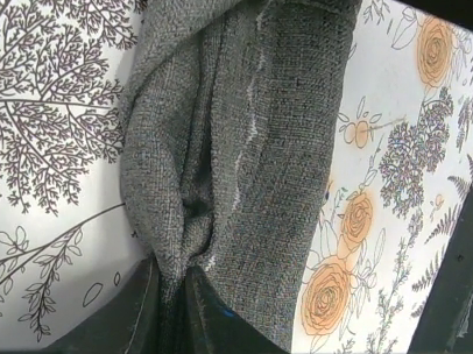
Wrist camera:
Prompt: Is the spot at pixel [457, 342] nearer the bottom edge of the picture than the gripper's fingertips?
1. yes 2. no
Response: 1. yes

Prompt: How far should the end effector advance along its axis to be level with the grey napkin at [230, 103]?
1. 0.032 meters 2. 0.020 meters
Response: 1. 0.032 meters

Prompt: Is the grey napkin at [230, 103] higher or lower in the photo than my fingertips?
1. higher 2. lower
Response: 1. higher

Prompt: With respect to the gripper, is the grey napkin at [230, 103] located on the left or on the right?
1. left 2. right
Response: 2. right

